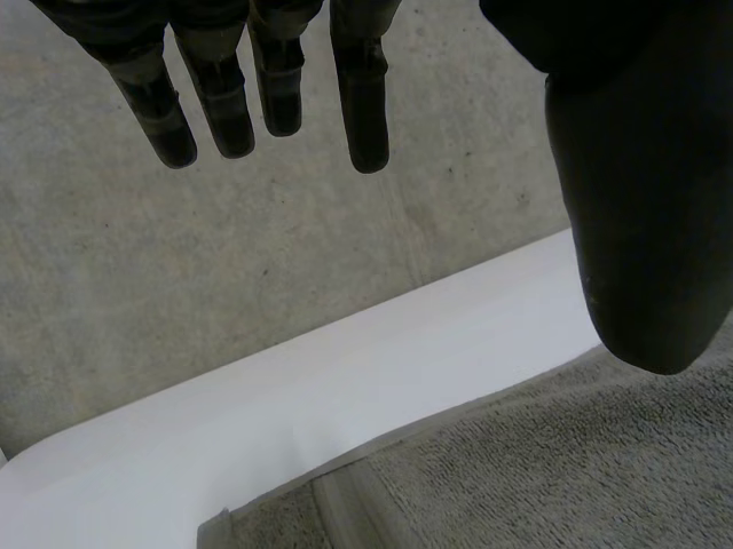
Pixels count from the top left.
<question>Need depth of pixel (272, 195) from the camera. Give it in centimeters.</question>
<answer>about 59.6 centimeters</answer>
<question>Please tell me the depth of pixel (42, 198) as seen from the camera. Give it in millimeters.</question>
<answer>about 515 millimeters</answer>
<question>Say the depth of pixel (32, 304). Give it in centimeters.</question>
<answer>about 52.4 centimeters</answer>
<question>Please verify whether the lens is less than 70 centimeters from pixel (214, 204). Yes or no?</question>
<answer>yes</answer>
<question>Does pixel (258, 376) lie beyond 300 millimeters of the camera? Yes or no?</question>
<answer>yes</answer>
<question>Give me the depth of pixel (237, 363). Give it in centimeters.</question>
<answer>about 59.4 centimeters</answer>
